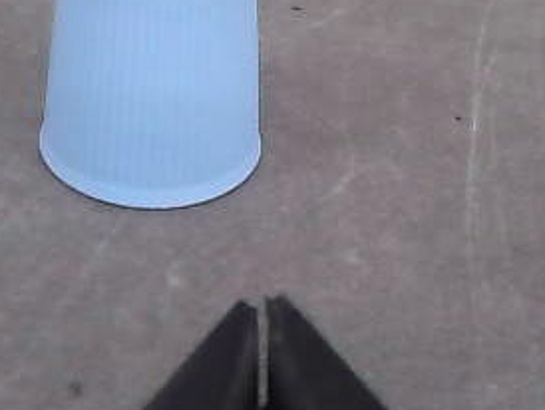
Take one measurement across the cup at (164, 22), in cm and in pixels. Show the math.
True span ≈ 6.7 cm
Edge pixels: (54, 22), (255, 22)
Apparent span = 255 - 54 = 201 px
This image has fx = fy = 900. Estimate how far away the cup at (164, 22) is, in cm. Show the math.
Distance from the camera = focal length × true span / apparent span = 900 × 6.7 / 201 = 30.0 cm
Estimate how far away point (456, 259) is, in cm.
30.8
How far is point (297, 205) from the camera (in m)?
0.32
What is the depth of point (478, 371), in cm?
26.8
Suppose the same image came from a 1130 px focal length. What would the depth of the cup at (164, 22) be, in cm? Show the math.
Distance from the camera = focal length × true span / apparent span = 1130 × 6.7 / 201 = 37.7 cm
